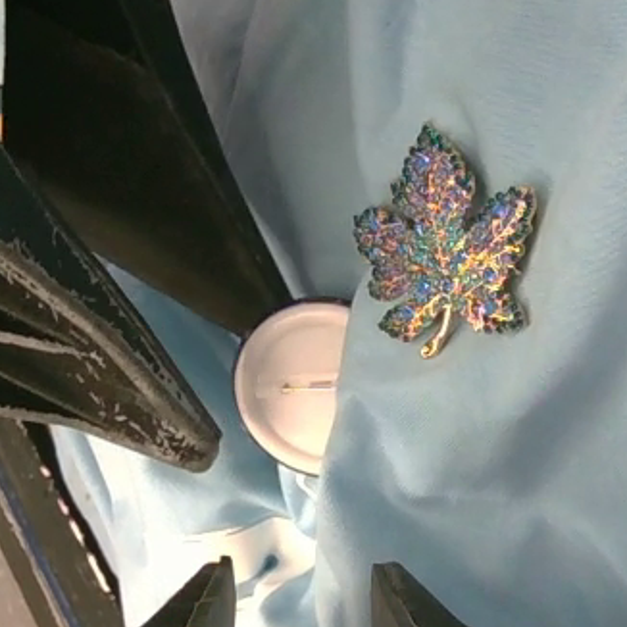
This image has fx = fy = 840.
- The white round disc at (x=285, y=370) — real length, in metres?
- 0.035 m.
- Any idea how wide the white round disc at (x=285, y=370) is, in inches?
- 0.9 in.
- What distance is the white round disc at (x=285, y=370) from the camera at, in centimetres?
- 18.1 cm.
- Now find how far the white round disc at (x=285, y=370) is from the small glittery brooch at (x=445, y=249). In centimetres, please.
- 4.6 cm.
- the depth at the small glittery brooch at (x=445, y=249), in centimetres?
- 15.3 cm.
